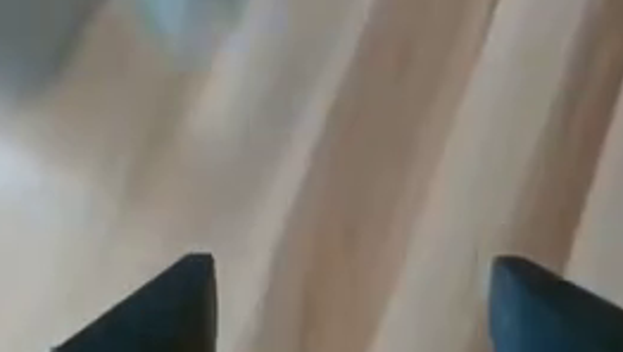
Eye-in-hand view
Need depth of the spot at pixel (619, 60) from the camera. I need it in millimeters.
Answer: 224 mm
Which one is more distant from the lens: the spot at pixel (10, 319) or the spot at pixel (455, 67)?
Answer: the spot at pixel (10, 319)
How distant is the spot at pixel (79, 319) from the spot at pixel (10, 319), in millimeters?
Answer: 33 mm
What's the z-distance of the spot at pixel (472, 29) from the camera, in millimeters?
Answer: 249 mm
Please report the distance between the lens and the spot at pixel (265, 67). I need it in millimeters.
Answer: 280 mm
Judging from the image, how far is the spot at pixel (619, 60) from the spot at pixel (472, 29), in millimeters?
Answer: 47 mm
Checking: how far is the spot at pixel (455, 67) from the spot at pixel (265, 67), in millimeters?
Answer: 71 mm
